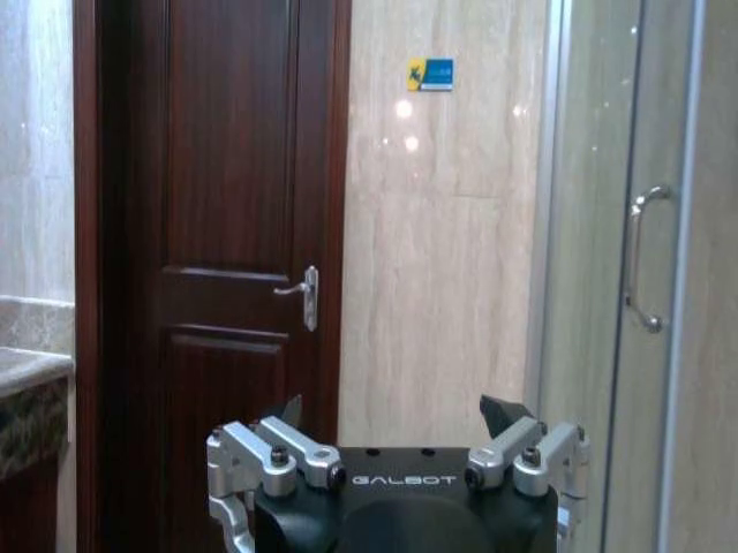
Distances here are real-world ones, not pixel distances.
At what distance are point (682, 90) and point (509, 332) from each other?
0.554 meters

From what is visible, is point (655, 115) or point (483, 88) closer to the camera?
point (655, 115)

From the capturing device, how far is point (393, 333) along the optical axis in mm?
1027

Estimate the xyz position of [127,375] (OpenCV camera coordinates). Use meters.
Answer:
(-0.807, 0.234, 1.216)

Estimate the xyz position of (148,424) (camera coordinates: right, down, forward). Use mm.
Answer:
(-746, 358, 1227)

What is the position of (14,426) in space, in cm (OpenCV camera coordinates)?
(-95.6, 29.4, 99.0)

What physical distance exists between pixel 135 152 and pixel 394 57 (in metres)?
0.852

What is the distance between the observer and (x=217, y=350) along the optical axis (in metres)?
1.194

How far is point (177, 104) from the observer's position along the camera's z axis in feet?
3.851

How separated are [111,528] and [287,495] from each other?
1477 millimetres

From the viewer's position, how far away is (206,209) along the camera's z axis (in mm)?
1179

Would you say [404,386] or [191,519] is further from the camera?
[191,519]

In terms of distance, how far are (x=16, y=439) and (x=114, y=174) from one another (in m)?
0.607

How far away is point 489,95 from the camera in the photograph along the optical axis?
0.979 metres

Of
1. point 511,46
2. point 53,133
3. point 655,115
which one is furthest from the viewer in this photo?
point 53,133

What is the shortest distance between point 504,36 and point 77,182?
1243 mm

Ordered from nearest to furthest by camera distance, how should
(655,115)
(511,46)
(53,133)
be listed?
(655,115), (511,46), (53,133)

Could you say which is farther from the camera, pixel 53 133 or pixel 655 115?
pixel 53 133

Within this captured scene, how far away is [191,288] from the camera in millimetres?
1194

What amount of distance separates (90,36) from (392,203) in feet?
3.095

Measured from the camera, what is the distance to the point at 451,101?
990 millimetres

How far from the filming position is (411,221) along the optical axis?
1012 millimetres

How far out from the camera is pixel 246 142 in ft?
3.790
